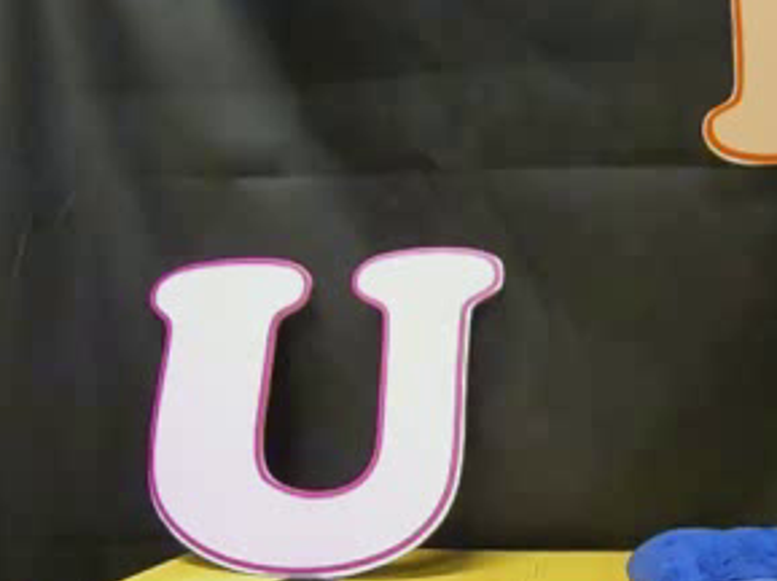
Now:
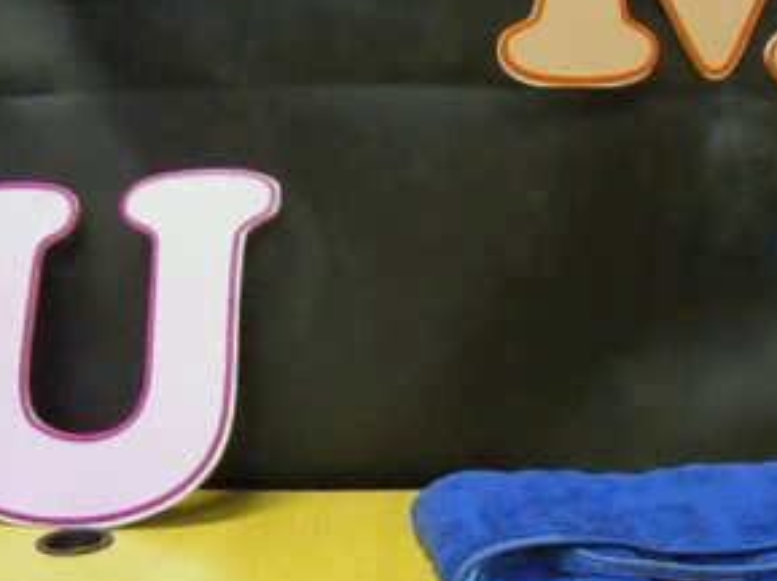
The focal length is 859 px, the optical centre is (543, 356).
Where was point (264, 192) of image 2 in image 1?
[489, 269]
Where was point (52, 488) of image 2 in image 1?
[283, 539]
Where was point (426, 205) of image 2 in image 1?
[643, 278]
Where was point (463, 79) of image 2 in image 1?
[673, 159]
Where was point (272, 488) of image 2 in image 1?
[497, 548]
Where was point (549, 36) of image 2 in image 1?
[750, 116]
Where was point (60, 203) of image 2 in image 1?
[294, 278]
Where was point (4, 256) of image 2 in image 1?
[239, 326]
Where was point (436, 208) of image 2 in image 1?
[653, 280]
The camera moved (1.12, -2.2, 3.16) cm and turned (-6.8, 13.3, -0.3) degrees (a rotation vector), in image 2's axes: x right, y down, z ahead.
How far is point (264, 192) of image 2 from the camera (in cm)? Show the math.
In image 1: (489, 269)
Lens distortion: too large to triangulate
Depth by eye ≈ 60.2 cm
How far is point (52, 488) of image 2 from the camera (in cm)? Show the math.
In image 1: (283, 539)
Lens distortion: too large to triangulate
Depth by eye ≈ 53.0 cm
